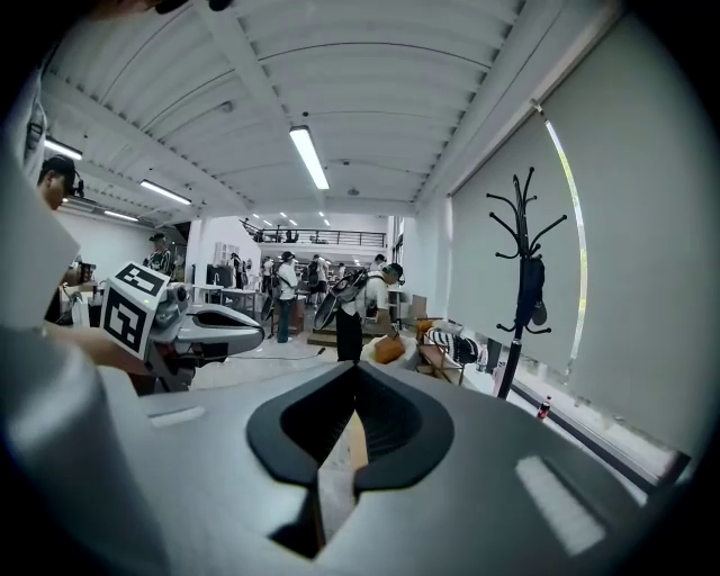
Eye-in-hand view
Depth estimate for pixel (x=440, y=272), please. [metres] Number only.
2.29

From where this photo was taken, how far away is pixel (x=312, y=334) (metres)? Number only.
3.13

quick check: pixel (x=280, y=160) or pixel (x=253, y=214) closer to cam?
pixel (x=280, y=160)

